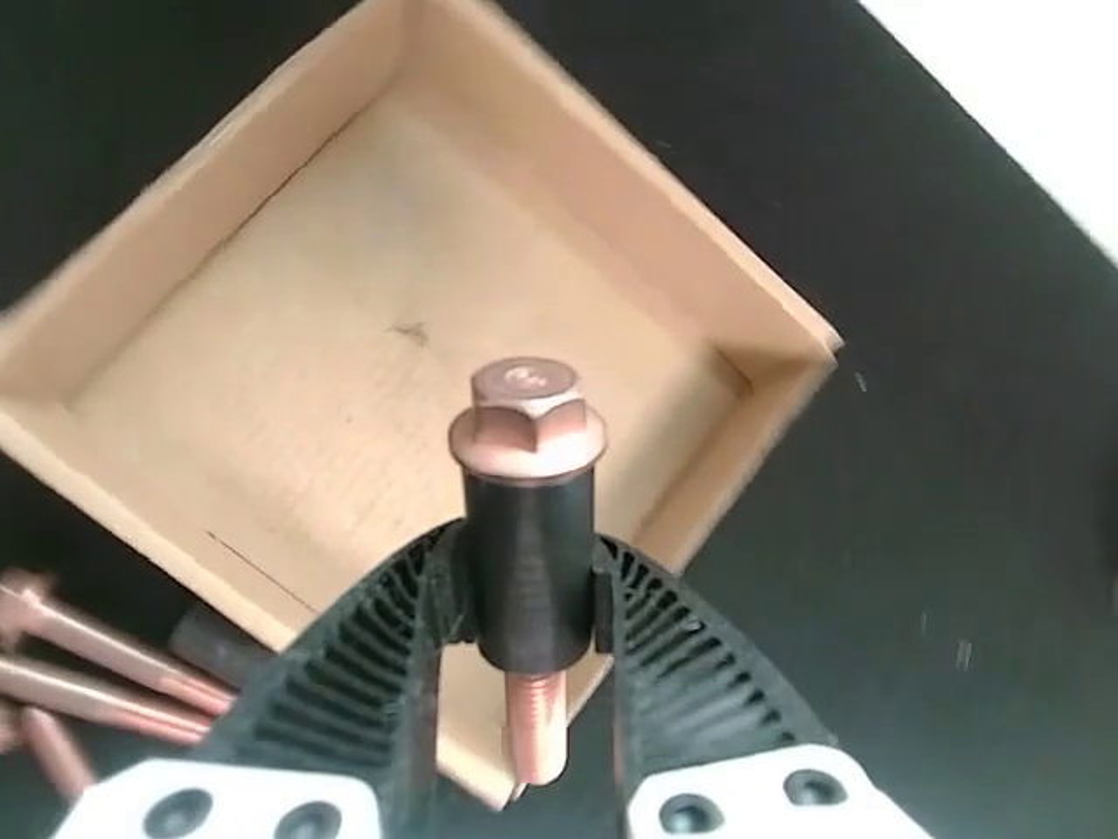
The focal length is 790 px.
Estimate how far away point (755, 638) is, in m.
0.25
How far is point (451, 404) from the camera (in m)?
0.24
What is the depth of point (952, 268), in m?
0.29
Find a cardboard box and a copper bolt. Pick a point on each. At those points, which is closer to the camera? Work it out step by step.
Cardboard box: pixel (234, 380), depth: about 22.4 cm
Copper bolt: pixel (28, 610), depth: about 19.3 cm
Compare the depths: 19.3 < 22.4
Answer: copper bolt
